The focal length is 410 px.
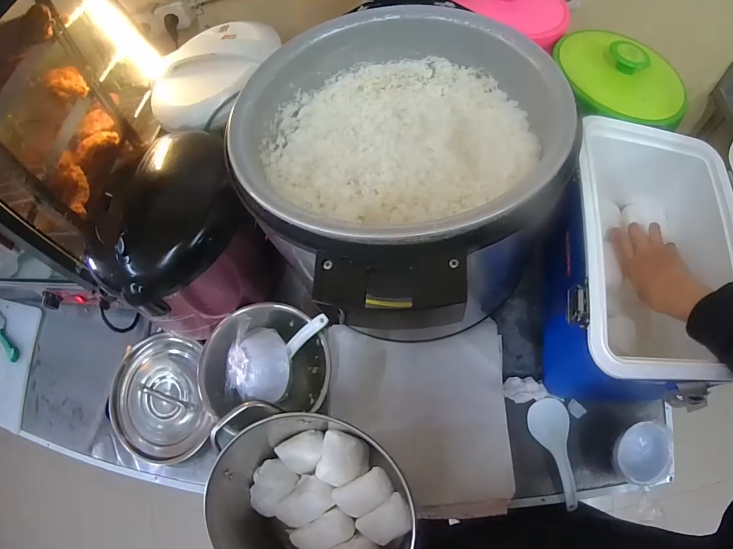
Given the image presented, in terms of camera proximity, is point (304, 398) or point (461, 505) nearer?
point (461, 505)

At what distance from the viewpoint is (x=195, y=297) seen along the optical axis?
0.528m

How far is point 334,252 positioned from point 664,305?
1.263ft

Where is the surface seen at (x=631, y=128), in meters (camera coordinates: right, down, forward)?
(0.320, -0.188, 0.404)

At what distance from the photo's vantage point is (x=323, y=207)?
0.457 metres

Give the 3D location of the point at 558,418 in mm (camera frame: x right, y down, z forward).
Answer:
(267, 206, 507)

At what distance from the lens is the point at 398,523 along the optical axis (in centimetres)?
42.5

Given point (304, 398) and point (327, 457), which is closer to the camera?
point (327, 457)

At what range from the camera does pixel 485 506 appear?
47.4cm

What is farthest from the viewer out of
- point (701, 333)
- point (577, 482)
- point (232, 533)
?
point (577, 482)

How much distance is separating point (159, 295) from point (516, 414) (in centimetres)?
50.6

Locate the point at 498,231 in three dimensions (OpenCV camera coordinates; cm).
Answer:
(10.6, -3.6, 31.7)

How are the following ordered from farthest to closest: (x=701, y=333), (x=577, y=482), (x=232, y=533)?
(x=577, y=482) → (x=232, y=533) → (x=701, y=333)

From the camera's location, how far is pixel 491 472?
1.617 feet

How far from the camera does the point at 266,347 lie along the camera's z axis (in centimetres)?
54.0

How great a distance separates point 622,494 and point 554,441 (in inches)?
5.58

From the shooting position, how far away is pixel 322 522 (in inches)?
17.22

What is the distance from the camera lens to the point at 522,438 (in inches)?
19.99

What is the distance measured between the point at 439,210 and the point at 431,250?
145 mm

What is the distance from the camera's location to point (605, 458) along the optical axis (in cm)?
47.6

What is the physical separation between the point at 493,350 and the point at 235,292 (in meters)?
0.386

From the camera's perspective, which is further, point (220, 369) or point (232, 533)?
point (220, 369)

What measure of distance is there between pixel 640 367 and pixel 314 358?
0.436 meters
